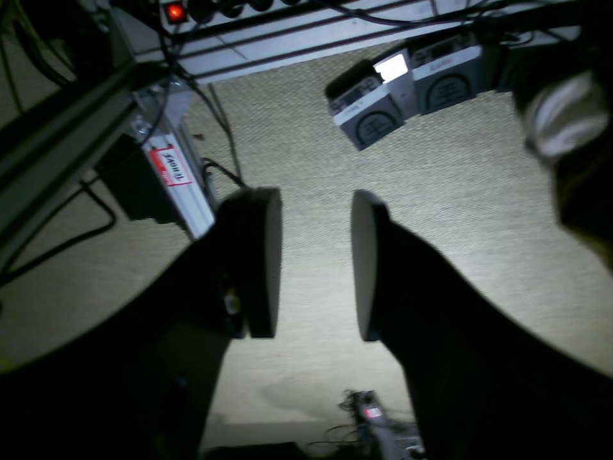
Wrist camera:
### Compute the depth of the spot at pixel (379, 34) in camera coordinates. Measure in centimetres. Leave out the unit.
48

### Hey, which is nearer the camera, the spot at pixel (33, 181) or the spot at pixel (193, 340)?
spot at pixel (193, 340)

### The spot at pixel (510, 281) and the spot at pixel (475, 53): which one is nearer to the camera?
spot at pixel (475, 53)

### How far do you reckon the spot at pixel (475, 53) is from the spot at pixel (33, 181)? Measure in centimetres. Leave out the unit.
56

### Looking at this photo, what's the depth of the spot at pixel (495, 260)? Measure in centimetres. Leave out the unit.
83

### the depth at the spot at pixel (299, 250)? Measure in centimetres. Leave out the unit.
83

### how far the spot at pixel (299, 250) from the spot at pixel (495, 260)
Measure in centimetres. Leave out the unit.
47

